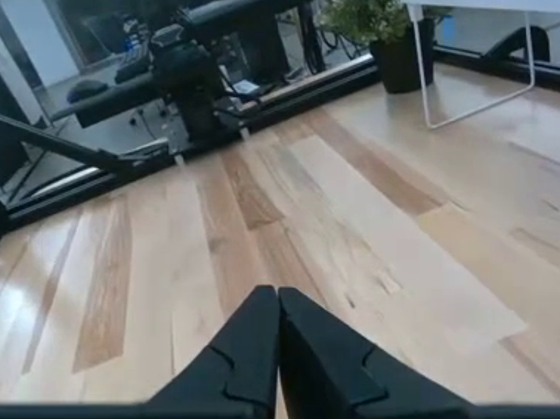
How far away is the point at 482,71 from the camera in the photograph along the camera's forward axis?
0.66 m

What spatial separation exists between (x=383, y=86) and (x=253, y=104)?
20.2 cm

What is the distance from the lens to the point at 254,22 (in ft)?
4.13

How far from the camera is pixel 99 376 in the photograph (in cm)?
35.4

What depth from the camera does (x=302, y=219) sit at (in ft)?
1.52

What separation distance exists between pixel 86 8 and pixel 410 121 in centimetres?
39.1

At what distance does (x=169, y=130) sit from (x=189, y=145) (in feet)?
0.26

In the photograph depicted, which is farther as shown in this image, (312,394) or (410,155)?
(410,155)

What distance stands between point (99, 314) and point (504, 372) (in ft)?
1.08

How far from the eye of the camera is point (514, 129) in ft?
1.62

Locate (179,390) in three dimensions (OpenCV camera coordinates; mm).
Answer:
(-13, 23, 61)

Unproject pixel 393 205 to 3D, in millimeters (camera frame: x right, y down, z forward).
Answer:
(97, -3, 431)

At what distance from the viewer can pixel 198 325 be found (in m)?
0.38

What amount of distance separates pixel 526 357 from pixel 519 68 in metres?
0.43

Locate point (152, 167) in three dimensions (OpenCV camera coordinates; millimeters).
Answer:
(-195, -64, 722)

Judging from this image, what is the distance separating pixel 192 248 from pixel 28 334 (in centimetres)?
17.8

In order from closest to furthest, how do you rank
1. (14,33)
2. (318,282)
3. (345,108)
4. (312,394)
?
(312,394)
(318,282)
(345,108)
(14,33)

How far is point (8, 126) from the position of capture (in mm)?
675

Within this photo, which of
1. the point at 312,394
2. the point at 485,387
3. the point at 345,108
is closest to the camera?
the point at 312,394

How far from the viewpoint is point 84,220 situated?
0.65 meters

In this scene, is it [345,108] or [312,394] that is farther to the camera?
[345,108]

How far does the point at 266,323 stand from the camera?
0.278 ft

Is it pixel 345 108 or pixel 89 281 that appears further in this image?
pixel 345 108
